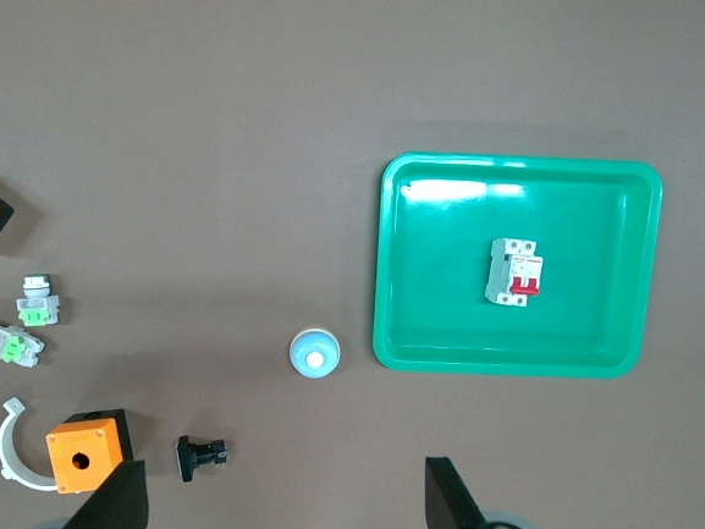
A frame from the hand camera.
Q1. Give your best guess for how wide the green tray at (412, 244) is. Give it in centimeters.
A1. 33.8 centimeters

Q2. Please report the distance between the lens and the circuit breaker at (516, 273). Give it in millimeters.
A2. 536 millimeters

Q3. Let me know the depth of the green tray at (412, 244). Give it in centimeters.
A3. 59.8 centimeters

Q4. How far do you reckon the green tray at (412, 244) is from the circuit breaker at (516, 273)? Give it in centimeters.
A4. 12.8 centimeters

